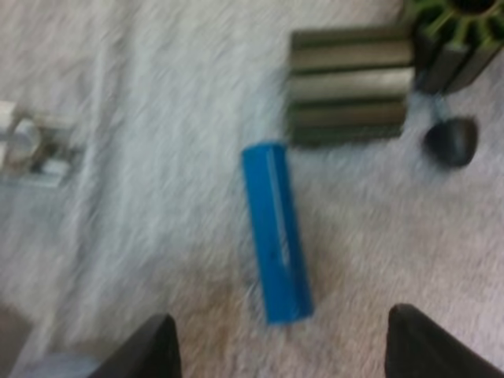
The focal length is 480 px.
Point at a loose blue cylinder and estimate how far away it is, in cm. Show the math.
Position in the image: (276, 231)
Edge pixels: (262, 143), (291, 322)
Apparent size = √((291 - 262)² + (322 - 143)²) = 181 px
Real size ≈ 6.6 cm
Depth = focal length × real size / apparent size = 480 × 6.6 / 181 = 17.5 cm
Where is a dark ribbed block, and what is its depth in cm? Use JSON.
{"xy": [350, 87], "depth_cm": 16.0}
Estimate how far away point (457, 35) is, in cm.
15.6
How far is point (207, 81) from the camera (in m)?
0.202
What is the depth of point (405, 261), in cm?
18.4
